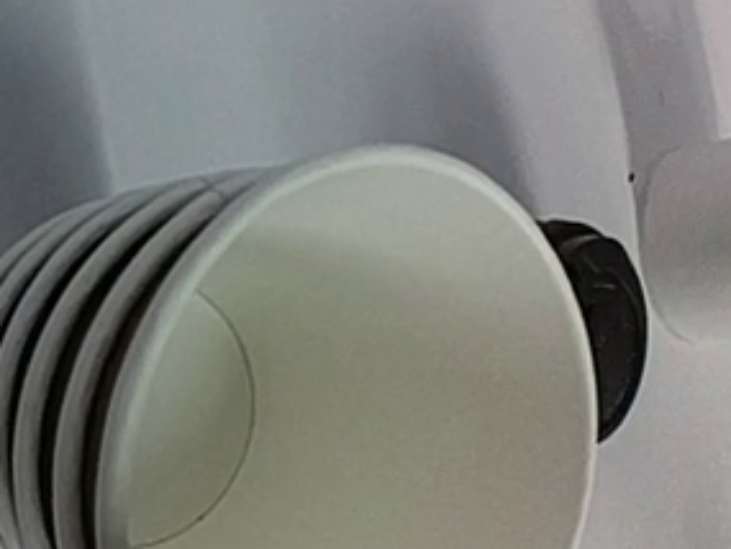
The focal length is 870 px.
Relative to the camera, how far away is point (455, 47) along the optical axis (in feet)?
1.18

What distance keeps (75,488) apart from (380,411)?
3.07 inches

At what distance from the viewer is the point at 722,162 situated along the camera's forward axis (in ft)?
1.35

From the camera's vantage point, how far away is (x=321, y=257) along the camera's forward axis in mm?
167

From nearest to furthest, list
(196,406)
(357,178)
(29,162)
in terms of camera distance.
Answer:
1. (357,178)
2. (196,406)
3. (29,162)

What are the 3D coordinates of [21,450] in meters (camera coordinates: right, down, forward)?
(-0.047, 0.026, 0.114)

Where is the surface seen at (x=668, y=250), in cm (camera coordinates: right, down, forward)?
(15.2, -0.9, 42.3)

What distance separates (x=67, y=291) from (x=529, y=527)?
8.9 centimetres

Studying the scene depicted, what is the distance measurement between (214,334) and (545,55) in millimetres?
261

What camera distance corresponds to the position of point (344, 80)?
319mm

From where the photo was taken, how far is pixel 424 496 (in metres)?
0.16

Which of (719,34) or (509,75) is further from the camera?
(719,34)

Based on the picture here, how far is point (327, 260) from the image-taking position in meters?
0.17

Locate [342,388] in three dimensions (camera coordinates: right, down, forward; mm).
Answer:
(-4, 23, 178)

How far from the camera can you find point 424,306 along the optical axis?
6.24 inches

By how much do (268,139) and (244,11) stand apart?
4.6cm

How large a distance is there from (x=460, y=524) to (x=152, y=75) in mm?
178

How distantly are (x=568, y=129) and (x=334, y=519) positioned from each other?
0.28 metres

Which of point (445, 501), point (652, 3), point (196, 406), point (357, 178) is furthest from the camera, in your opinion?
point (652, 3)

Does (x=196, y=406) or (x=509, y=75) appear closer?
(x=196, y=406)

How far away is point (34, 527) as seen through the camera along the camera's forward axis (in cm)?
11.3

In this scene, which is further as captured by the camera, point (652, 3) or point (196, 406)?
point (652, 3)

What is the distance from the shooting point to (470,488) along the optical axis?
15.8 centimetres
